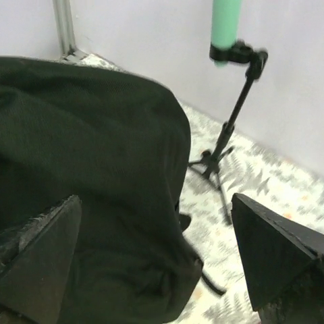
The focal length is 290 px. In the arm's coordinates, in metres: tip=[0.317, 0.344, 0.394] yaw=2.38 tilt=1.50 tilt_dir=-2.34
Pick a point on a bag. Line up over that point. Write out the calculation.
Bag: at (56, 135)
Where the gripper would land: (139, 286)
Offset right in the picture ≈ -0.054 m
Offset up in the picture ≈ 0.032 m
Picture right, in the arm's axes = (cos(yaw), sin(yaw)) = (cos(2.38), sin(2.38)) = (-0.724, 0.690)
Picture up, in the arm's axes = (-sin(yaw), cos(yaw)) = (-0.690, -0.724)
Move = offset right * picture right + offset up * picture up = -0.054 * (-0.724, 0.690) + 0.032 * (-0.690, -0.724) = (0.017, -0.060) m
Target = tip + move = (0.317, 0.344) + (0.017, -0.060) = (0.334, 0.284) m
Distance to move = sqrt(0.017^2 + (-0.060)^2) = 0.062 m
Lined up to begin with (within 0.02 m)? 0.062 >= 0.02, so no
